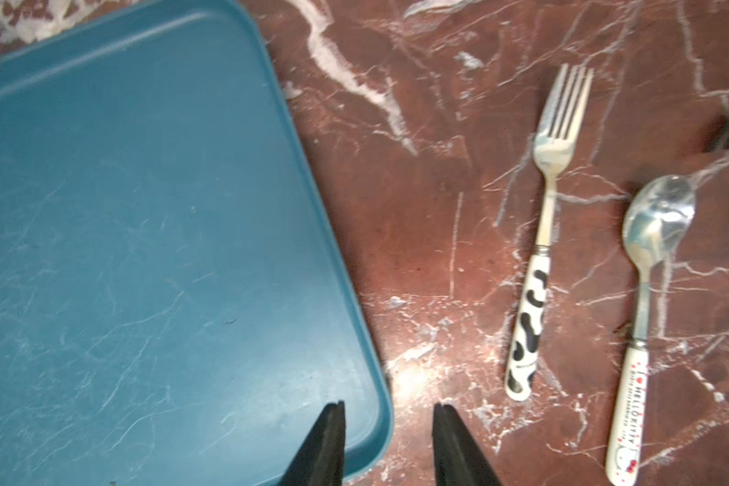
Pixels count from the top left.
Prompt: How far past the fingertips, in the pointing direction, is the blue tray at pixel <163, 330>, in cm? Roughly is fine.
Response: Along where the gripper points, the separation between its tips and the blue tray at pixel <163, 330> is 7 centimetres.

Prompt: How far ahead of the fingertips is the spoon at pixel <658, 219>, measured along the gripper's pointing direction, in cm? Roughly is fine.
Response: Counting only the direction the gripper points, the spoon at pixel <658, 219> is ahead of the jaw tips by 10 centimetres.

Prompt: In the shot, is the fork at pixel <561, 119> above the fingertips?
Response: Yes.

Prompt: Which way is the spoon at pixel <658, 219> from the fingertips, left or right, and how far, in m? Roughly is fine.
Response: The lateral move that lines the hand up with the spoon at pixel <658, 219> is 0.15 metres right.

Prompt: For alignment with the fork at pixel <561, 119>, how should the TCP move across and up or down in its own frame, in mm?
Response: Aligning the claw with the fork at pixel <561, 119> in the gripper's own frame takes 101 millimetres right and 70 millimetres up.

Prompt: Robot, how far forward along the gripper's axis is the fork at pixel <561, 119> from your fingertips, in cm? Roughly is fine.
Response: The fork at pixel <561, 119> lies ahead of the gripper tips, along the gripper axis, by 13 centimetres.

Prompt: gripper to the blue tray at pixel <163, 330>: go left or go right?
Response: To grasp the blue tray at pixel <163, 330>, the jaws have to slide left.

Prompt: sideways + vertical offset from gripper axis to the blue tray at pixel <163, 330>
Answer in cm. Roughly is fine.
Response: The alignment correction needed for the blue tray at pixel <163, 330> in the gripper's frame is 13 centimetres left and 3 centimetres down.

